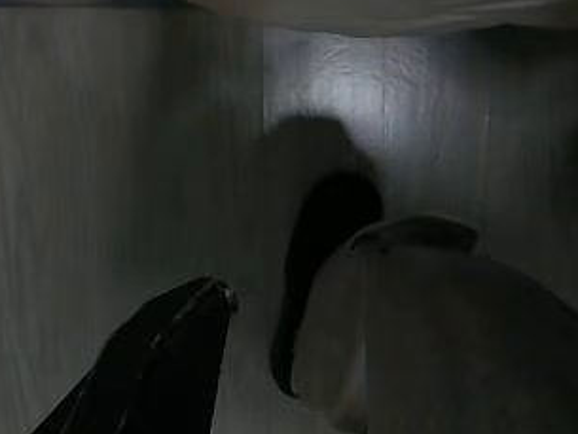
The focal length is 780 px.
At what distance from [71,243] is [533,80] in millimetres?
384

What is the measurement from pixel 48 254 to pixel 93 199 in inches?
2.18

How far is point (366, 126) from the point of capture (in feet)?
1.981

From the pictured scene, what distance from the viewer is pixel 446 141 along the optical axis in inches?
23.85

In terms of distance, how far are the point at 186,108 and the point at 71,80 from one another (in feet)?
0.278

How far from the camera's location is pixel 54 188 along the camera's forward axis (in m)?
0.612

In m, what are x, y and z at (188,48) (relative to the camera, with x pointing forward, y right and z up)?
(0.591, -0.073, 0.125)

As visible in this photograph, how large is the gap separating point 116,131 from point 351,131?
0.580 ft

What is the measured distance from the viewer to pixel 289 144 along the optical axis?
1.988ft

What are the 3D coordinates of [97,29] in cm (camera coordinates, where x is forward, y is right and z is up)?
(58.8, -13.7, 13.7)

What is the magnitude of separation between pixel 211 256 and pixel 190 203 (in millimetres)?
45

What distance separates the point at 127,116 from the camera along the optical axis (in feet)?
1.976

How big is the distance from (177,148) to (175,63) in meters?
0.064

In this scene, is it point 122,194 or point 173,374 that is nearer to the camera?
point 173,374

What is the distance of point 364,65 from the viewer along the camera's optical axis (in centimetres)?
59.4

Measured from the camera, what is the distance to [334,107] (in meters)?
0.601

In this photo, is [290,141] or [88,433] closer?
[88,433]

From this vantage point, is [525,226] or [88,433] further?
[525,226]

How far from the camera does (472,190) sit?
613 millimetres

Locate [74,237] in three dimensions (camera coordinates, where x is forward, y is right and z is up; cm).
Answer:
(62.0, -16.2, -1.6)

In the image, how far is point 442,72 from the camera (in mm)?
597
